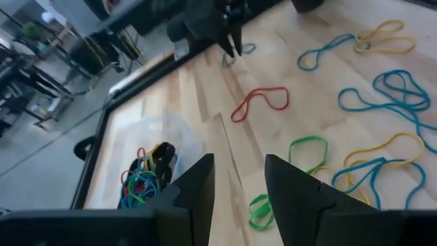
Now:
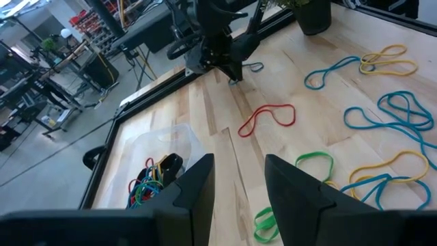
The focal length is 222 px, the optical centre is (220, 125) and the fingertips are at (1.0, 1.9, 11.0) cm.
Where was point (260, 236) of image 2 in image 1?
[255, 223]
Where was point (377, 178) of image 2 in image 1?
[371, 162]
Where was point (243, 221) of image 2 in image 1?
[238, 208]
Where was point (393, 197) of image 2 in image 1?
[387, 180]
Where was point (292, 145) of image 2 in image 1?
[286, 129]
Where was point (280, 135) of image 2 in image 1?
[273, 120]
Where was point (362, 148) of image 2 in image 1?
[357, 131]
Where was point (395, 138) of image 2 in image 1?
[391, 119]
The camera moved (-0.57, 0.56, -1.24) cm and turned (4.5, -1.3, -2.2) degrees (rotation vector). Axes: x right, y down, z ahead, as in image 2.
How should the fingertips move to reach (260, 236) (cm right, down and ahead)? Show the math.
Same point in image 1: (255, 223)
Lens distortion: small
Without the rotation = (255, 223) rotated by (-4.5, 1.3, 2.2) degrees = (257, 246)
Parallax in y = 246 - 236 = 10 px
Pixels from centre = 246 - 125 = 121 px
Depth = (focal length * move down - pixels from centre * move ahead) / parallax = (222 * 0.56 - 121 * (-1.24)) / 10 = (124.32 - (-150.04)) / 10 = 274.36 / 10 = 27.4 cm
Right of the camera = (x - centre x) * depth / focal length = (260 - 220) * 27.4 / 222 = 4.9 cm
Down from the camera = (y - centre y) * depth / focal length = (236 - 125) * 27.4 / 222 = 13.7 cm
Offset = (right, down, depth) - fingertips = (4.9, 13.7, 27.4) - (1.0, 1.9, 11.0) = (3.9, 11.8, 16.4) cm
Between the fingers? no
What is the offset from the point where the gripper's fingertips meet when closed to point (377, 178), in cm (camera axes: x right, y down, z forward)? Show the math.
Same point in image 1: (371, 162)
Lens distortion: small
Without the rotation = (371, 162) rotated by (-4.5, 1.3, 2.2) degrees = (379, 187)
Parallax in y = 187 - 178 = 9 px, too small to triangulate
Depth by eye ≈ 23.4 cm
Right of the camera ≈ 16.8 cm
Down from the camera ≈ 5.6 cm
Offset = (right, down, depth) - fingertips = (16.8, 5.6, 23.4) - (1.0, 1.9, 11.0) = (15.8, 3.7, 12.4) cm
Between the fingers? no
